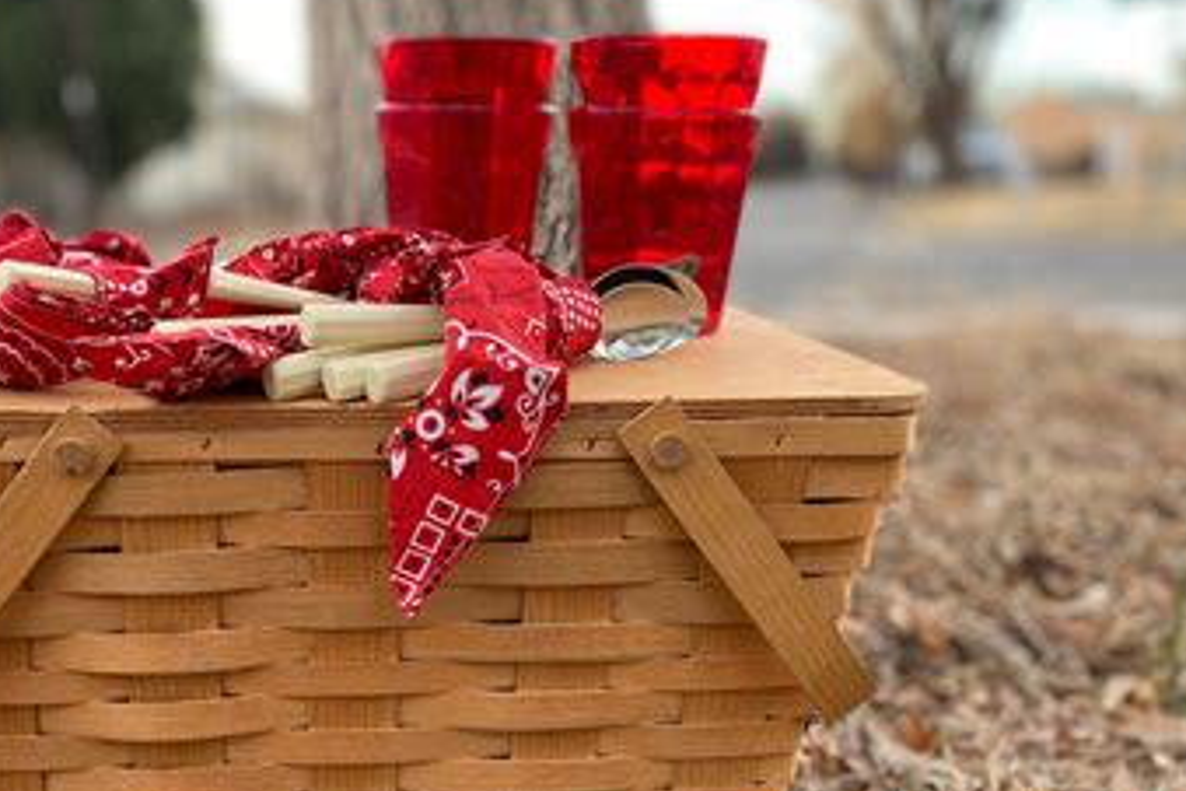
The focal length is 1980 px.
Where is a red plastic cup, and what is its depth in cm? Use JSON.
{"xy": [662, 190], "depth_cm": 86.7}
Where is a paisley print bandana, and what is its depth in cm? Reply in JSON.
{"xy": [481, 411], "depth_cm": 71.6}
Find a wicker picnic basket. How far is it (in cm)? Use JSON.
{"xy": [292, 691], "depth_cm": 79.5}
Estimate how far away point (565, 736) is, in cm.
81.4
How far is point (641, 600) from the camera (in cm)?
78.4
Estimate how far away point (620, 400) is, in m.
0.745
